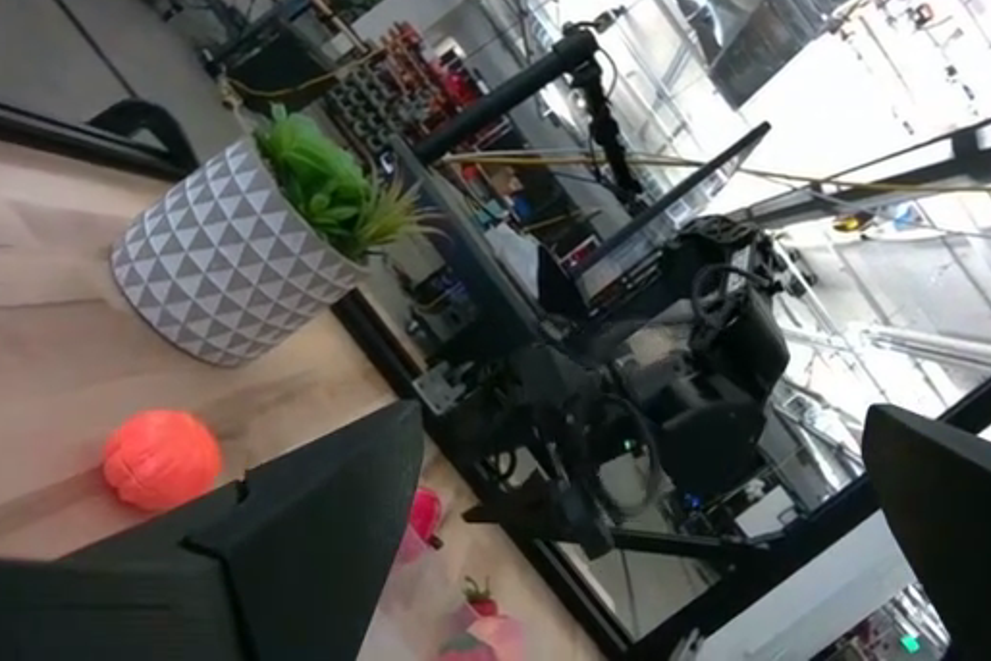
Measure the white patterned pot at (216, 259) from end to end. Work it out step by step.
Actual size ≈ 14.9 cm
Edges: (166, 194), (289, 334)
Apparent size = √((289 − 166)² + (334 − 194)²) = 186 px
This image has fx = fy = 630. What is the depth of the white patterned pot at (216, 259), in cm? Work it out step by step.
Depth = focal length × actual size / apparent size = 630 × 14.9 / 186 = 50.5 cm
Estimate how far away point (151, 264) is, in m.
0.499
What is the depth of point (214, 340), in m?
0.527
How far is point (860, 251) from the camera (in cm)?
504.0
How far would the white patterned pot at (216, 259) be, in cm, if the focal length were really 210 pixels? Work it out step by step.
Depth = focal length × actual size / apparent size = 210 × 14.9 / 186 = 16.8 cm
